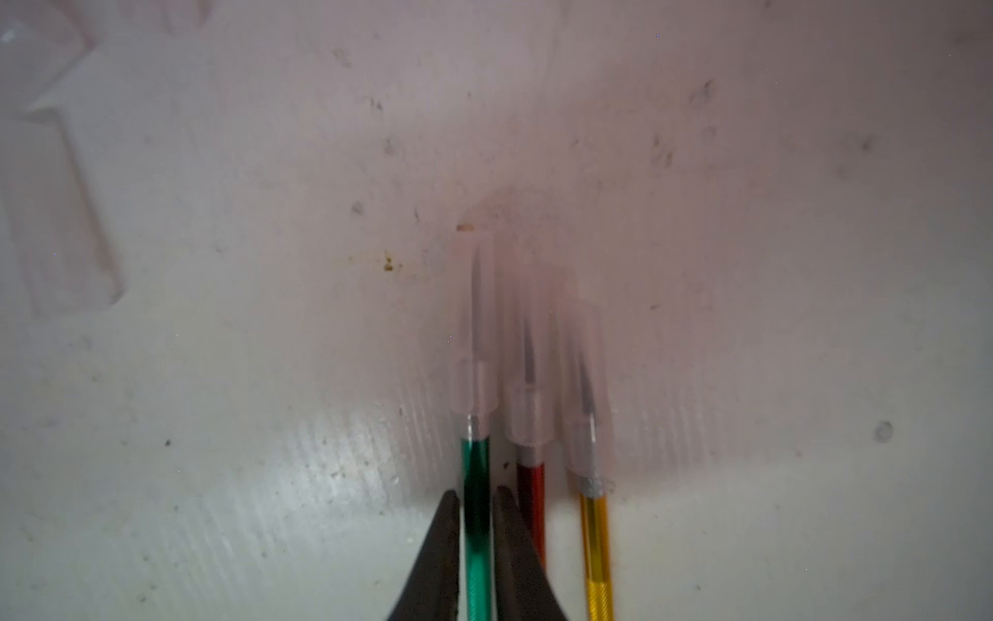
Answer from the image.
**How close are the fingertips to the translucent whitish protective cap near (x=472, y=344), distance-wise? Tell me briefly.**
Looks like 42mm.

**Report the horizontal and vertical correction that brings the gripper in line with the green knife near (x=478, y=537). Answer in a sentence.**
Move 1mm to the left and 2mm down to align with the green knife near (x=478, y=537).

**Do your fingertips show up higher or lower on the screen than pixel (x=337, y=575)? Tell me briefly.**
In the shot, the fingertips appear higher than pixel (x=337, y=575).

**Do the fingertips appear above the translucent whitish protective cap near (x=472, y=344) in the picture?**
No.

